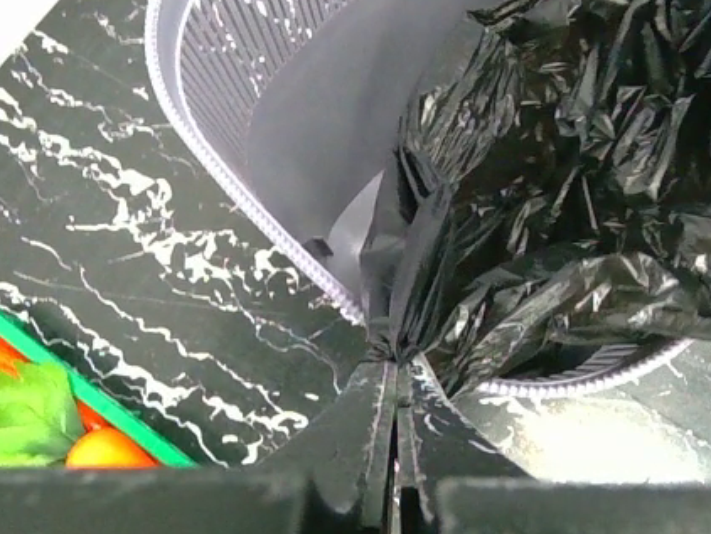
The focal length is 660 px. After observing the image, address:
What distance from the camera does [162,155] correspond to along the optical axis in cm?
57.9

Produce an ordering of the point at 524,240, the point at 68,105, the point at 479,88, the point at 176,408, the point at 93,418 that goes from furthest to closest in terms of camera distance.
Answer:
the point at 68,105
the point at 176,408
the point at 93,418
the point at 479,88
the point at 524,240

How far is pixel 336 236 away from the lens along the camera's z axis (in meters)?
0.513

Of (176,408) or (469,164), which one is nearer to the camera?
(469,164)

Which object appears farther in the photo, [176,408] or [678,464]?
[176,408]

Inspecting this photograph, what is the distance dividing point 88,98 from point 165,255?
17.0cm

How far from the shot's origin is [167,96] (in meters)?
0.245

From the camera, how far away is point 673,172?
0.233m

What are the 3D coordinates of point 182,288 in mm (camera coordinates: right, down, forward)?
(-139, 18, 542)

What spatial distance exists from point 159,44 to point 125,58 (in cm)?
39.3

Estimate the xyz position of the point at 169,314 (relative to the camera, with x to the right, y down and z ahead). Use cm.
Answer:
(-14.8, 3.8, 53.8)

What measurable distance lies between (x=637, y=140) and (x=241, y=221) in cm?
36.9

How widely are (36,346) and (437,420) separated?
44.9 cm

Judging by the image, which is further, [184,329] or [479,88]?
[184,329]

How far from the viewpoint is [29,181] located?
1.919 ft

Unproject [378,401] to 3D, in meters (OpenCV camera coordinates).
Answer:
(0.004, 0.022, 0.106)

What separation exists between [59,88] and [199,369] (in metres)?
0.293

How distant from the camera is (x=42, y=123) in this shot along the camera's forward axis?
23.62 inches

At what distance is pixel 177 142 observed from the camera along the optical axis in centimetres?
58.1

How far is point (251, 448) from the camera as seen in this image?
500mm

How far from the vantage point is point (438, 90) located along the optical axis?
0.276 m

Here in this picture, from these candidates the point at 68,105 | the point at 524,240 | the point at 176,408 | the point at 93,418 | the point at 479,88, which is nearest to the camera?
the point at 524,240

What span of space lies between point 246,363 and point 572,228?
329mm
